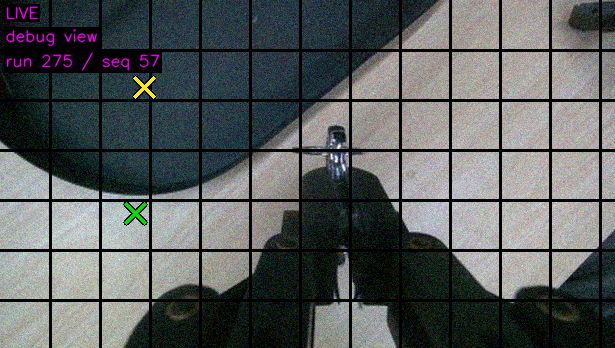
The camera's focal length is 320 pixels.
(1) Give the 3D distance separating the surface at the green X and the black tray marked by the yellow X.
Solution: 7.2 centimetres.
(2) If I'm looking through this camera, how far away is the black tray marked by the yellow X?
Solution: 17.6 centimetres.
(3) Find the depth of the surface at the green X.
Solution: 18.2 centimetres.
